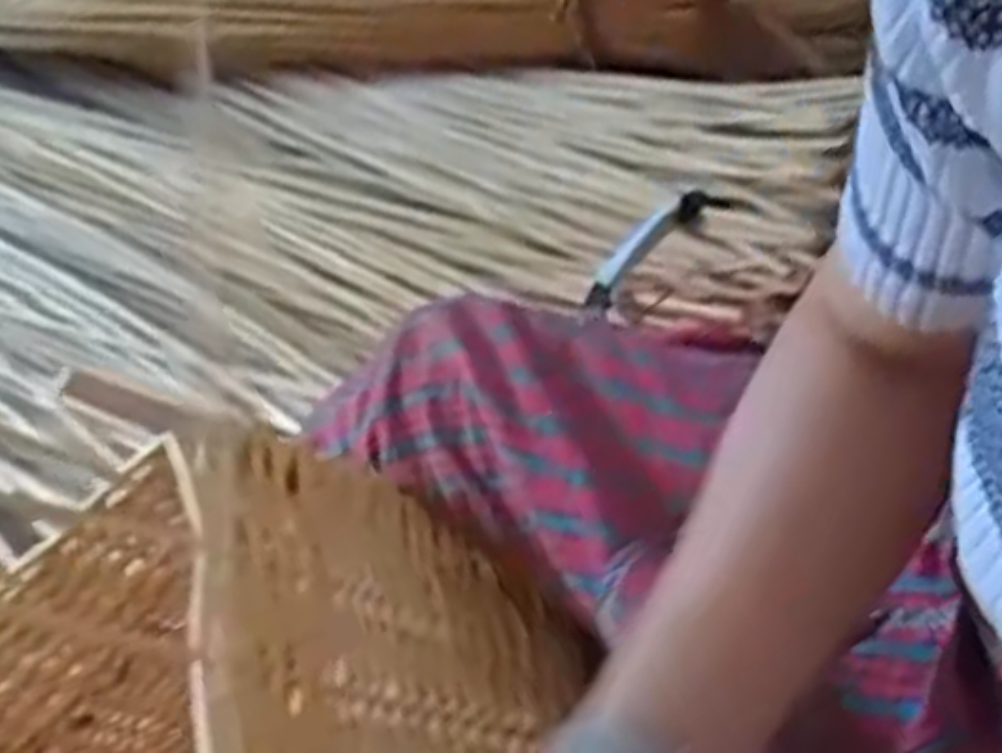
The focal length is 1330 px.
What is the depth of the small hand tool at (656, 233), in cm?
105.1
